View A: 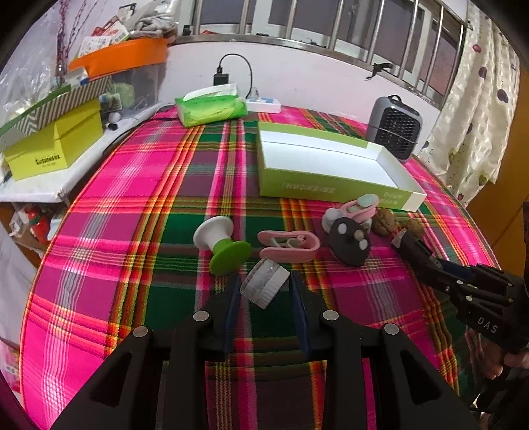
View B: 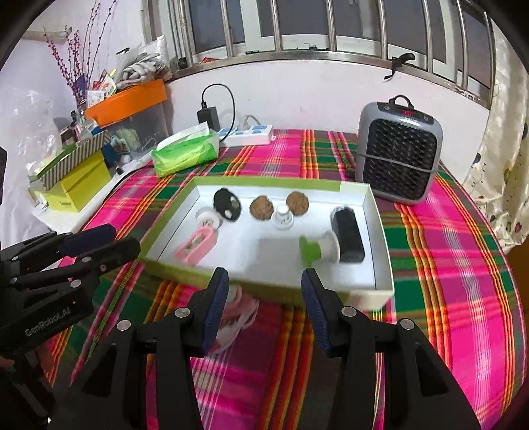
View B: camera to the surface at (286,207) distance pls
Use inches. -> The picture puts the surface at (286,207) at a depth of 8.4 in.
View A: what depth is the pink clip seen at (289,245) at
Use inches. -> Seen from the camera, the pink clip seen at (289,245) lies at a depth of 6.4 in.
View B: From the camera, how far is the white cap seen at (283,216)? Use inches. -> The depth of the white cap seen at (283,216) is 8.7 in.
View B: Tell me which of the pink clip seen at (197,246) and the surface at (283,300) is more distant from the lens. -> Ranking the pink clip seen at (197,246) and the surface at (283,300) by depth, the farther comes out as the pink clip seen at (197,246).
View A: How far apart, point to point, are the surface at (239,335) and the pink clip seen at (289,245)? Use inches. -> As the crow flies, the surface at (239,335) to the pink clip seen at (289,245) is 3.1 in.
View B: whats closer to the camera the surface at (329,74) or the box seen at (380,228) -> Between the surface at (329,74) and the box seen at (380,228), the one closer to the camera is the box seen at (380,228).
